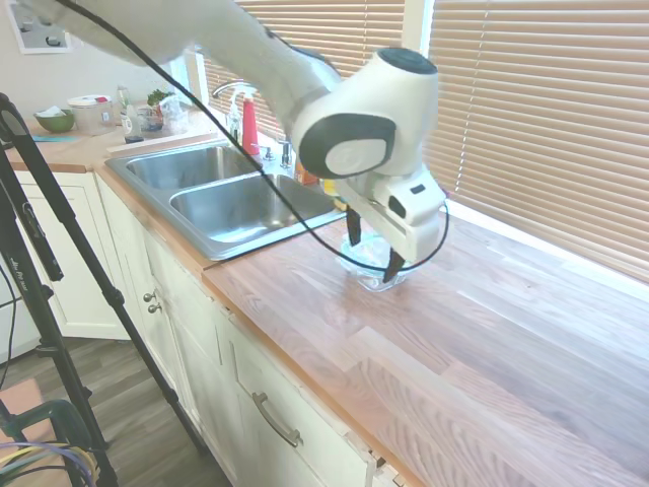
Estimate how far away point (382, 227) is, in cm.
57.7
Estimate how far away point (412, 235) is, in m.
0.514
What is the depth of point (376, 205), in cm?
57.2
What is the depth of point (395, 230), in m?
0.552
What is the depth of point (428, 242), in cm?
52.7
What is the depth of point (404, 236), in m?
0.542
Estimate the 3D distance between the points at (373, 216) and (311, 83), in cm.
21.6
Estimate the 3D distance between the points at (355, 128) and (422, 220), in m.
0.163
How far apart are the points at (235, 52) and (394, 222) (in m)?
0.287
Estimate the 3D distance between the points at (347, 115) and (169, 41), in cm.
17.7
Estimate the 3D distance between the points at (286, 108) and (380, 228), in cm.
22.3
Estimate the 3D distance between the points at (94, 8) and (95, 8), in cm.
0.1
